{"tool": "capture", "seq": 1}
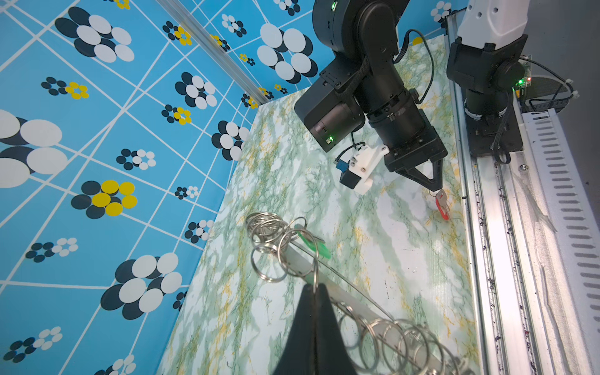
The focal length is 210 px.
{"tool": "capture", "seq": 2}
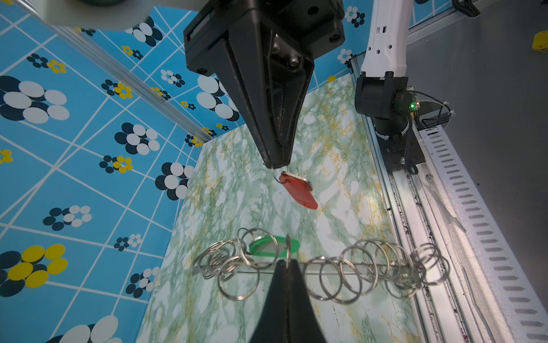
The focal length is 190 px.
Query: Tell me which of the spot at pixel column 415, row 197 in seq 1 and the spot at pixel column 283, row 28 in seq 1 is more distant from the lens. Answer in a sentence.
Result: The spot at pixel column 283, row 28 in seq 1 is the more distant one.
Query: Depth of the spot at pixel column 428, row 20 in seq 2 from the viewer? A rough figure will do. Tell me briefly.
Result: Estimated at 544 millimeters.
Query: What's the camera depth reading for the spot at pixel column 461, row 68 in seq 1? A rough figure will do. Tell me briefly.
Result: Close to 326 millimeters.
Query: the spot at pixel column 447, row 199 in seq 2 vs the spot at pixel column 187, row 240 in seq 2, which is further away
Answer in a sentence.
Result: That's the spot at pixel column 187, row 240 in seq 2.
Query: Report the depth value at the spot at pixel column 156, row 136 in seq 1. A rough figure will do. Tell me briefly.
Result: About 627 millimeters.
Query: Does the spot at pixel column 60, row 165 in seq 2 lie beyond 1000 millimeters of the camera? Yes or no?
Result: No.
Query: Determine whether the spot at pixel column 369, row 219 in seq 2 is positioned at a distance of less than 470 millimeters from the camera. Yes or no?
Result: Yes.
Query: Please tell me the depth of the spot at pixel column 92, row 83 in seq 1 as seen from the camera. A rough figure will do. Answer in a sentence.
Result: I'd estimate 521 millimeters.
